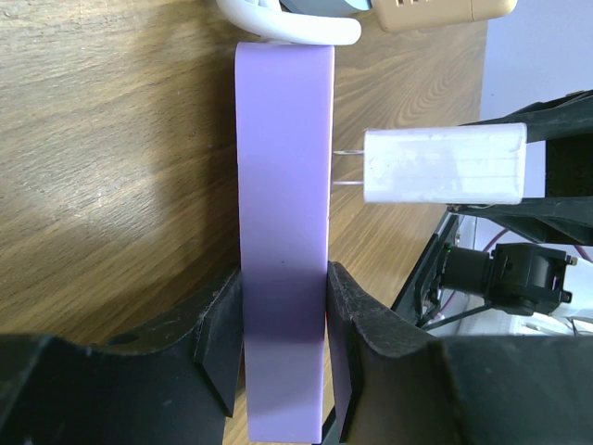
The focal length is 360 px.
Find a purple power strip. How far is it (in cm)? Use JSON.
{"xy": [284, 81], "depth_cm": 10.7}
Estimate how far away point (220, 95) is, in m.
0.13
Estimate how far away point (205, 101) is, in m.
0.12
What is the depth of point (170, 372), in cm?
6.1
